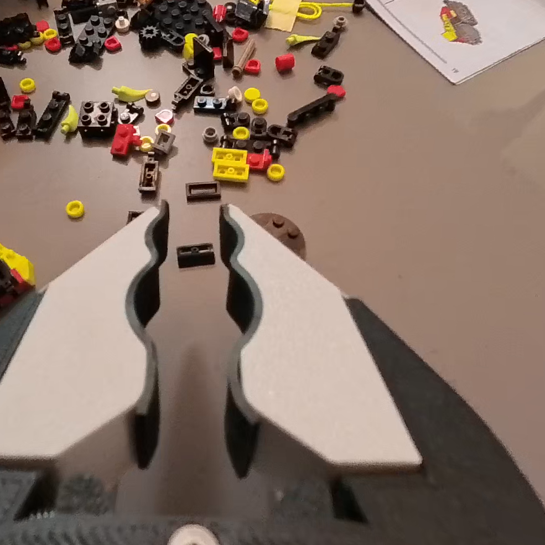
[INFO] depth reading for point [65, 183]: 196 mm
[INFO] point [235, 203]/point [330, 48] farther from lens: Point [330, 48]
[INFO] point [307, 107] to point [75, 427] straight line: 190 mm
